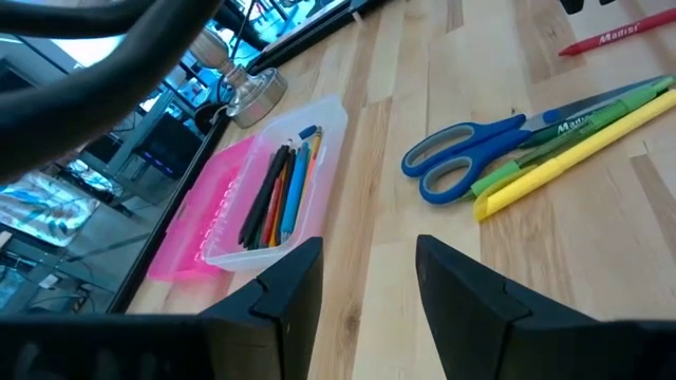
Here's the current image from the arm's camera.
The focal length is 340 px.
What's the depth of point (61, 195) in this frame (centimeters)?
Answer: 317.3 cm
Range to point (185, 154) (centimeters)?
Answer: 320.7 cm
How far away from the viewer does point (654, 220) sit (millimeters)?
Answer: 177 mm
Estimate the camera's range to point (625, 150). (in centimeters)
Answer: 20.7 cm
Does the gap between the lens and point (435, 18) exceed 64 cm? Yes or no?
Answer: no
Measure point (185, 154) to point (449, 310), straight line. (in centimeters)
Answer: 348.3 cm
